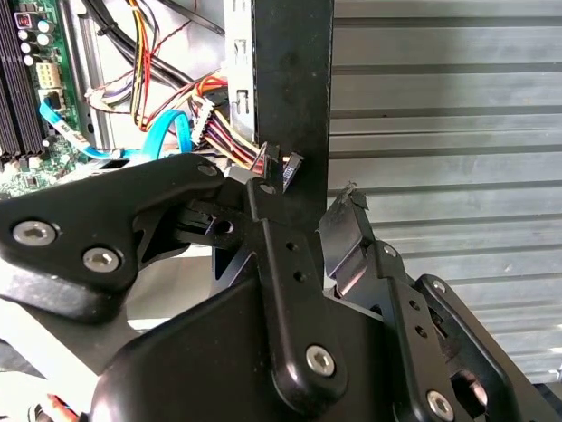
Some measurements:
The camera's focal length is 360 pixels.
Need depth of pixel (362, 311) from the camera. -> 3.8 inches
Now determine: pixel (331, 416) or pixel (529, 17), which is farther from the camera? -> pixel (529, 17)
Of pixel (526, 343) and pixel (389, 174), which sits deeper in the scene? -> pixel (526, 343)
